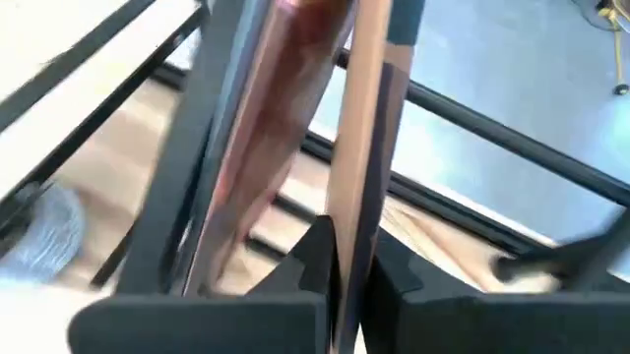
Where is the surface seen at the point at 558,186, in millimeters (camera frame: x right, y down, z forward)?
(1147, 39, 1471)

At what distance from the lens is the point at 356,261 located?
0.238ft

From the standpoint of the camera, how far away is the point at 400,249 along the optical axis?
0.078 metres

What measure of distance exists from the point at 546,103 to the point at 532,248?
68.51 inches

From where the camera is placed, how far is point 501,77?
1.710m

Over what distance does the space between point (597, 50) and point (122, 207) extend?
2.751 m

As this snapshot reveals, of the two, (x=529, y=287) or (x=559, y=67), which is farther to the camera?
(x=559, y=67)

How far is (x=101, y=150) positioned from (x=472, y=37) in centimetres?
202.7

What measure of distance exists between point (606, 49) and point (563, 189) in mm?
1274

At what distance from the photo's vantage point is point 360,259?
73 mm

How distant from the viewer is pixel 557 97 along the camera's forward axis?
172.9cm

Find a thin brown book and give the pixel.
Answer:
(356, 147)

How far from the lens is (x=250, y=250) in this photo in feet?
1.013

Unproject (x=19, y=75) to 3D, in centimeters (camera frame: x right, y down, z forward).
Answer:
(-31.8, -11.1, 34.1)

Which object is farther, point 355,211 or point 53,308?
point 53,308

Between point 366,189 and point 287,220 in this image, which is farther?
point 287,220

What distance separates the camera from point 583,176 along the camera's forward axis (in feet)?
0.747

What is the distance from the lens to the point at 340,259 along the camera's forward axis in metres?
0.077
